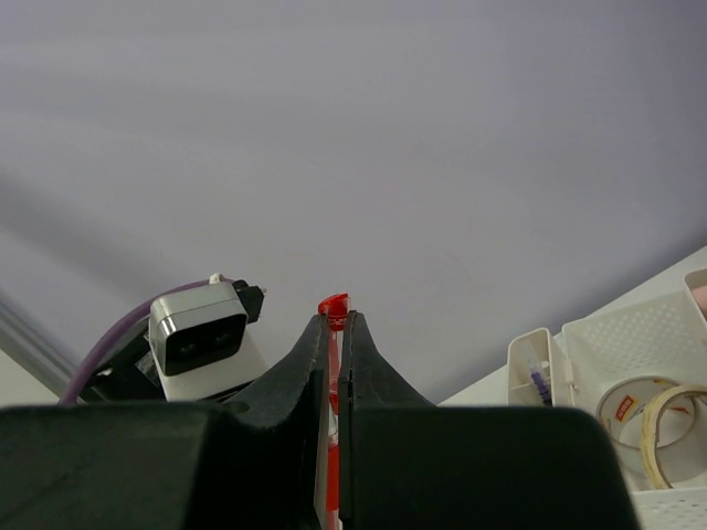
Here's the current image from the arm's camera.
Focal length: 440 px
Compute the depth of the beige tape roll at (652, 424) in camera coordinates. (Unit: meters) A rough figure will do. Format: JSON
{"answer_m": 0.37}
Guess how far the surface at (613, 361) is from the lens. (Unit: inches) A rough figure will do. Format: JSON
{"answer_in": 20}
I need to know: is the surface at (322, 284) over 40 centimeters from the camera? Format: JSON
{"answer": true}
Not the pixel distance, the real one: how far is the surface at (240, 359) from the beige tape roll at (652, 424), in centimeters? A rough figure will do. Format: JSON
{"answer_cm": 36}
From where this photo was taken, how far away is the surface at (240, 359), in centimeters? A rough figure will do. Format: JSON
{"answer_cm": 25}
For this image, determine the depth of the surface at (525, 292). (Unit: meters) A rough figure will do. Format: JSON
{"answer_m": 0.63}
